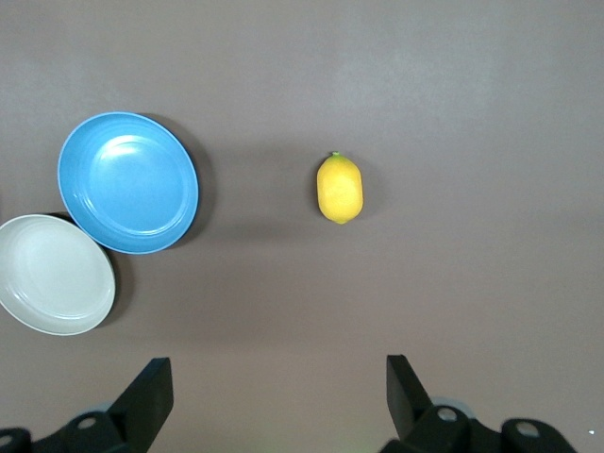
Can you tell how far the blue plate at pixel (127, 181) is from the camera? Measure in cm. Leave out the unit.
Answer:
51.0
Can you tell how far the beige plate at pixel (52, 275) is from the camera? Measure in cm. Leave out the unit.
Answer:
55.5
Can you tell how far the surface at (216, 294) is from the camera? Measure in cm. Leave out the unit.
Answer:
55.8
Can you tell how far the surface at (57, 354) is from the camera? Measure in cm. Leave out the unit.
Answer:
60.7
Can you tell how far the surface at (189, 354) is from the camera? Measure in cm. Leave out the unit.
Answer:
58.9
